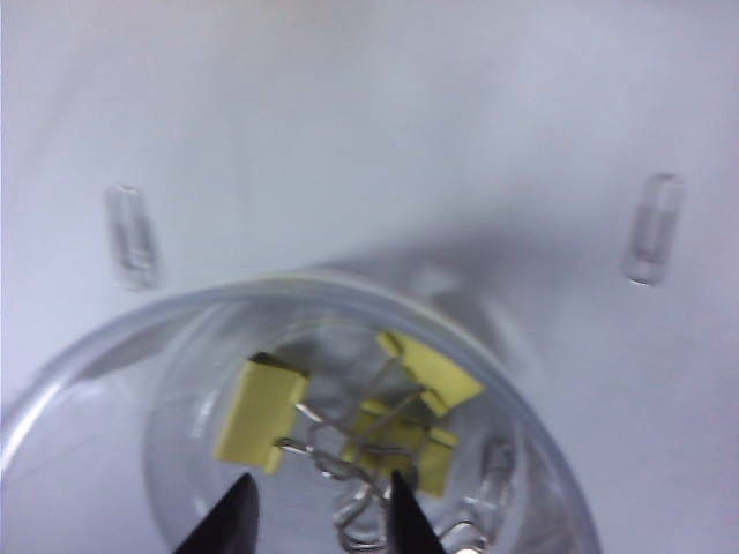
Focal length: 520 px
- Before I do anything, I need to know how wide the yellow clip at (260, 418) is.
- Roughly 1.6 cm
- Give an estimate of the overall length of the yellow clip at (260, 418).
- Roughly 2.6 cm
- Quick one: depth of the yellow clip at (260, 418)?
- Roughly 12.8 cm
